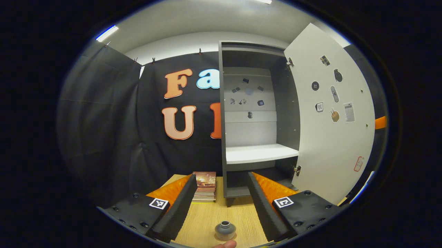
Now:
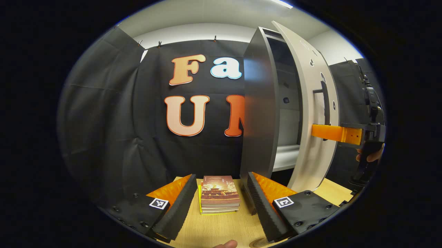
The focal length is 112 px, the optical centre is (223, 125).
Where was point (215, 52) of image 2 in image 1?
[201, 64]
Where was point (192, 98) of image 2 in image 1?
[182, 108]
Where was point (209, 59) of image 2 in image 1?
[195, 72]
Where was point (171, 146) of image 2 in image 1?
[169, 148]
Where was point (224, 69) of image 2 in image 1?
[208, 81]
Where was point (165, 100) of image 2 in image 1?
[162, 111]
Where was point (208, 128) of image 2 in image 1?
[197, 132]
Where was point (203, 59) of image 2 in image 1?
[190, 73]
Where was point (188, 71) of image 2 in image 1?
[178, 85]
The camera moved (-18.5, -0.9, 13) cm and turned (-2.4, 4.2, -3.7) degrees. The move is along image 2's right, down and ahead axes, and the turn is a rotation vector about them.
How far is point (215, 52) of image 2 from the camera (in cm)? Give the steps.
In image 1: (201, 64)
Lens distortion: too large to triangulate
Estimated depth: about 79.5 cm
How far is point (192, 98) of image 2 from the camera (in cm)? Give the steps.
In image 1: (182, 108)
Lens distortion: too large to triangulate
Estimated depth: about 76.7 cm
